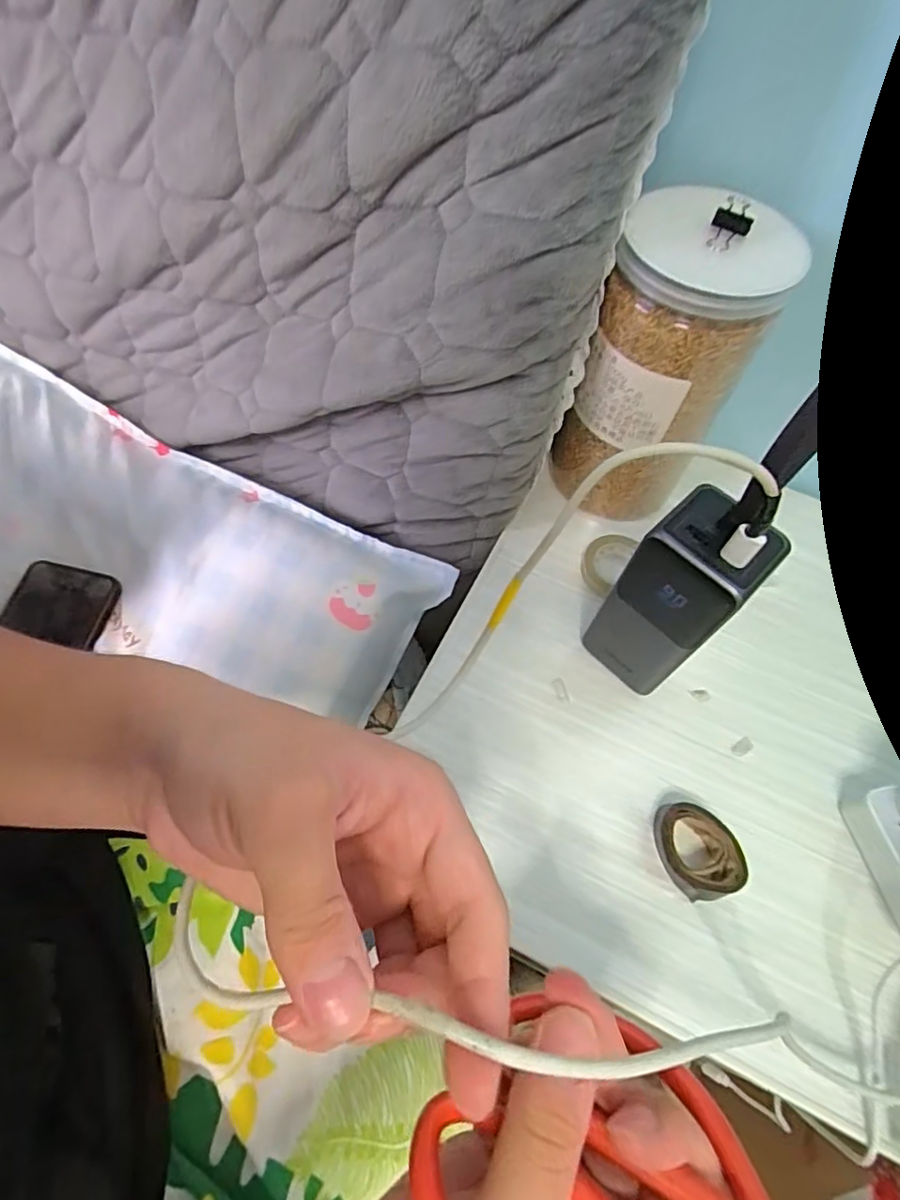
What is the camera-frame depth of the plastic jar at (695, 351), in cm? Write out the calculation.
Edge pixels: (749, 197), (563, 495)
Physical span across the line of sight ≈ 22.0 cm
Span in pixels = √((749 - 563)² + (495 - 197)²) = 351 px
Focal length ≈ 580 px
Distance = focal length × physical span / span in pixels = 580 × 22.0 / 351 = 36.4 cm
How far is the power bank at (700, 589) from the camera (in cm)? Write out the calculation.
Edge pixels: (737, 504), (596, 659)
Physical span across the line of sight ≈ 11.7 cm
Span in pixels = √((737 - 596)² + (659 - 504)²) = 210 px
Distance = focal length × physical span / span in pixels = 580 × 11.7 / 210 = 32.3 cm
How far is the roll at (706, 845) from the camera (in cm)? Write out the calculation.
Edge pixels: (672, 801), (719, 899)
Physical span across the line of sight ≈ 6.0 cm
Span in pixels = √((719 - 672)² + (899 - 801)²) = 109 px
Distance = focal length × physical span / span in pixels = 580 × 6.0 / 109 = 31.9 cm
